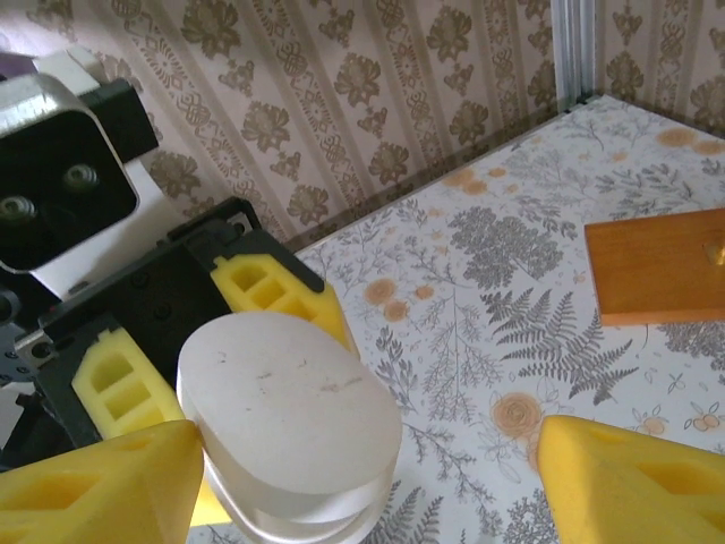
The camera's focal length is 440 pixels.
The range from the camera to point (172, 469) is 8 cm.
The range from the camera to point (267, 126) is 60 cm.
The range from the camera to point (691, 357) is 36 cm.
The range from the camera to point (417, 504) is 35 cm.
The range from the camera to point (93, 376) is 12 cm.
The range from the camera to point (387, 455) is 8 cm.
